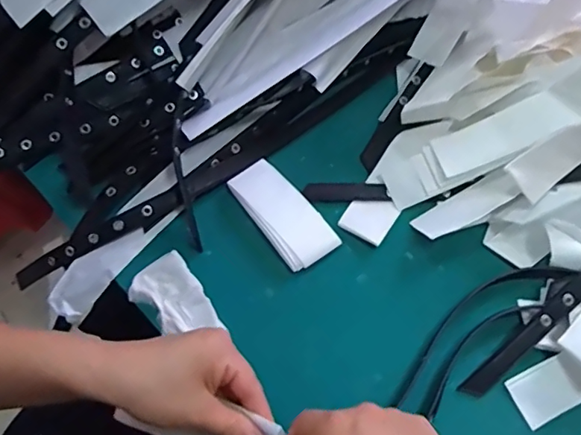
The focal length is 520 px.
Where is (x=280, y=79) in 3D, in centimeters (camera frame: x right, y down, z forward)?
(-1.0, -14.3, 53.4)

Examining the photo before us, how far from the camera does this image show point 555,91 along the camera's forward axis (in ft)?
1.689

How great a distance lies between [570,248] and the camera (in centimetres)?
49.7

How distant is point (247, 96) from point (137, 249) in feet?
0.623

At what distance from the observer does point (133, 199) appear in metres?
0.525

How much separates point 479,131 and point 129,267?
37.7 centimetres

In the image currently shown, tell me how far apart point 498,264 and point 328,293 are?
176mm

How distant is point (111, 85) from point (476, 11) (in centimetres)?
38.2

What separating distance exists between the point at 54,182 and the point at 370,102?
0.353m

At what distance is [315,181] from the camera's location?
546mm

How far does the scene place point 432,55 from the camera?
1.934 ft

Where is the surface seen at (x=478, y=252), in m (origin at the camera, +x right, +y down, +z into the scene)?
(0.190, 0.035, 0.527)

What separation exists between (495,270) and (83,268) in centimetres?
40.7

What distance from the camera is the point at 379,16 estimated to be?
574 mm

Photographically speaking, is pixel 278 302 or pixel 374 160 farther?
pixel 374 160

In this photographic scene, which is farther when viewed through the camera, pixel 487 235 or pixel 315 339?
pixel 487 235

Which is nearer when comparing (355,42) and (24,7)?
(24,7)

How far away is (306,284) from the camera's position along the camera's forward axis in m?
0.500

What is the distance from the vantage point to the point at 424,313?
19.74 inches

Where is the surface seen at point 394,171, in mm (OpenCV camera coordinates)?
(110, -48, 548)

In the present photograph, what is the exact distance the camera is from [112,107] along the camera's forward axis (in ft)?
1.785
